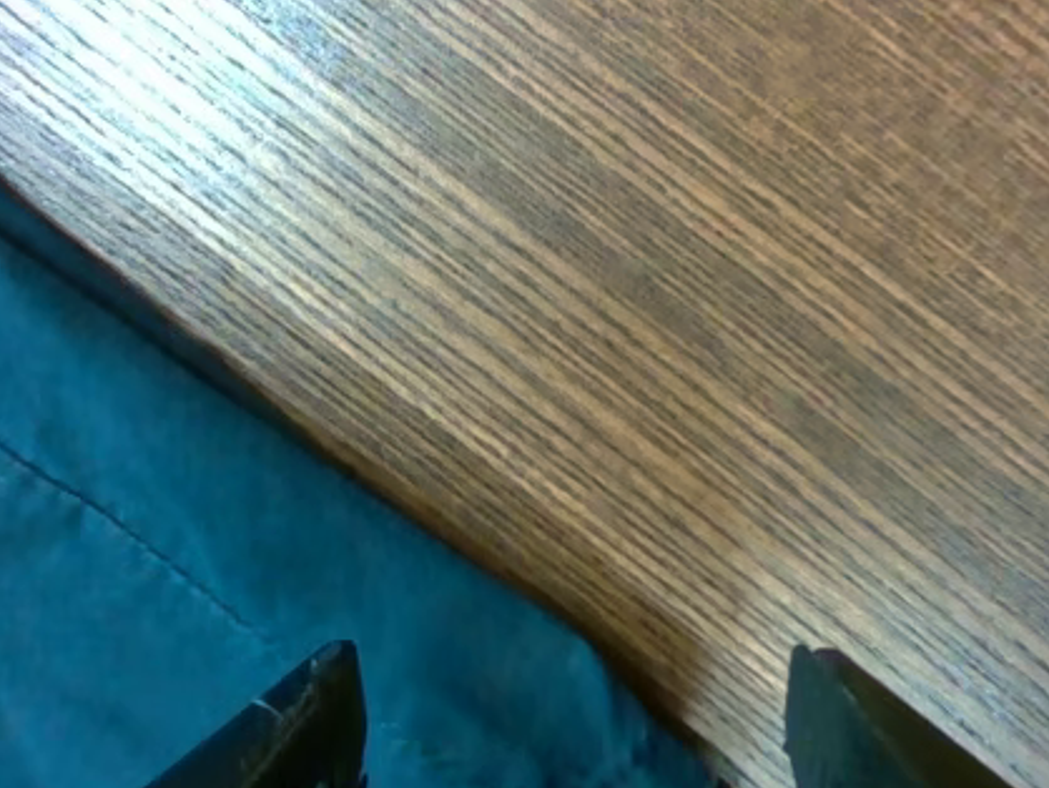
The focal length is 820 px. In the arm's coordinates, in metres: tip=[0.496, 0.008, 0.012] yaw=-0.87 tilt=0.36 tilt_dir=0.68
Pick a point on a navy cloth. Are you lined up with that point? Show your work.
Navy cloth: pixel (86, 550)
Going straight down, the gripper lands at: (593, 618)
Offset right in the image ≈ -0.074 m
Offset up in the image ≈ 0.009 m
Image right, in the arm's axes = (cos(yaw), sin(yaw)) = (cos(-0.87), sin(-0.87)) = (0.645, -0.764)
Image up, in the arm's axes = (-sin(yaw), cos(yaw)) = (0.764, 0.645)
Move = offset right × image right + offset up × image up = -0.074 × (0.645, -0.764) + 0.009 × (0.764, 0.645) = (-0.041, 0.062) m
Goal = tip + move = (0.496, 0.008) + (-0.041, 0.062) = (0.455, 0.070) m
Length of the move = √((-0.041)² + 0.062²) = 0.074 m
Lined up (within 0.02 m)? 0.074 ≥ 0.02, so no
